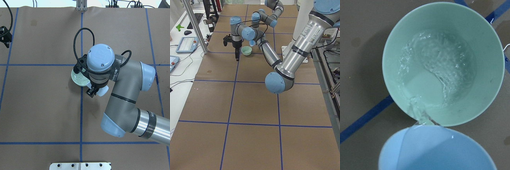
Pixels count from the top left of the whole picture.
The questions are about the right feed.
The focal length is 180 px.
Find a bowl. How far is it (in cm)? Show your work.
Location: (490, 91)
Edges: (382, 64), (504, 64)
Apparent span = 504 - 382 = 122 px
Actual span ~ 12.0 cm
Distance from the camera = focal length * actual span / apparent span = 180 * 12.0 / 122 = 17.7 cm
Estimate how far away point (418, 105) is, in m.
0.203
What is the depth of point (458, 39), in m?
0.209
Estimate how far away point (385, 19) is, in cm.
21.3
